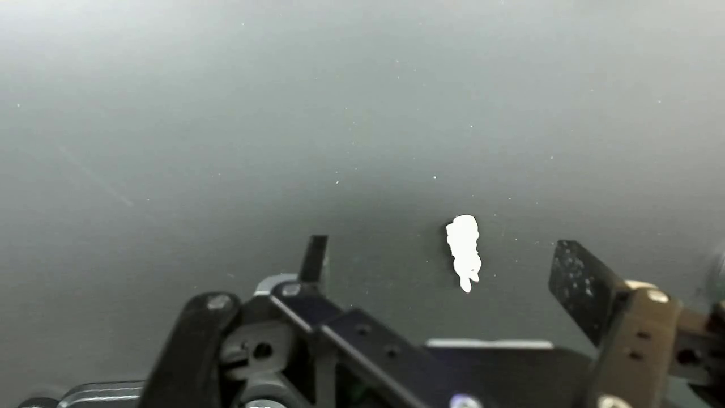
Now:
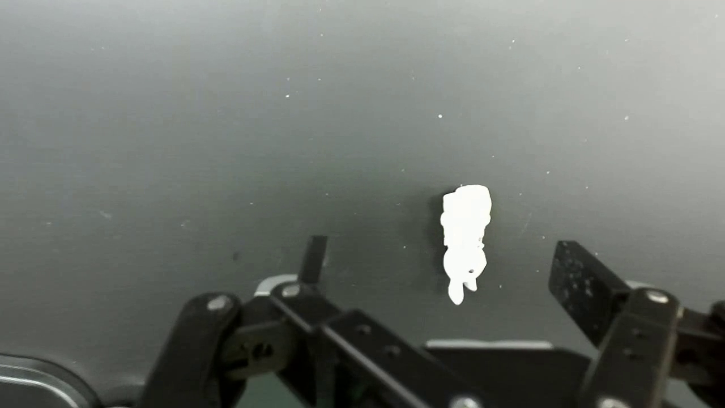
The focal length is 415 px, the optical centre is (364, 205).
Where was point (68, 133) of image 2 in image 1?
[204, 228]
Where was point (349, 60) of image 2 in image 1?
[373, 154]
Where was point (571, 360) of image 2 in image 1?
on the gripper
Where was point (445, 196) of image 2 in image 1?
[448, 225]
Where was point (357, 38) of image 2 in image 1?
[376, 141]
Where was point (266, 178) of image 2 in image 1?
[332, 233]
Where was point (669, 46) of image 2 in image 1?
[568, 110]
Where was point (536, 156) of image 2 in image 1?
[500, 189]
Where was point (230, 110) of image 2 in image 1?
[304, 196]
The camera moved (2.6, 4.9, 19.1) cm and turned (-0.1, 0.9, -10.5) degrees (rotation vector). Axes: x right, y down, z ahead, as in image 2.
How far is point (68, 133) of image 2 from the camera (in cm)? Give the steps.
Same point in image 1: (204, 228)
Lens distortion: small
Without the rotation = (204, 228) rotated by (0.1, -0.9, 10.5) degrees = (195, 197)
Disparity in x = 195 − 68 = 127 px
Pixels from centre = 195 − 364 = -169 px
Depth = (focal length × move right − pixels from centre × move ahead) / disparity = (415 × 2.6 − (-169) × 19.1) / 127 = (1079 − (-3227.9)) / 127 = 4306.9 / 127 = 33.9 cm
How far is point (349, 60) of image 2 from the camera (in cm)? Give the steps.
Same point in image 1: (373, 154)
Lens distortion: small
Without the rotation = (373, 154) rotated by (0.1, -0.9, 10.5) degrees = (376, 155)
Disparity in y = 155 − 60 = 95 px
Pixels from centre = 155 − 205 = -50 px
Depth = (focal length × move down − pixels from centre × move ahead) / disparity = (415 × 4.9 − (-50) × 19.1) / 95 = (2033.5 − (-955)) / 95 = 2988.5 / 95 = 31.5 cm
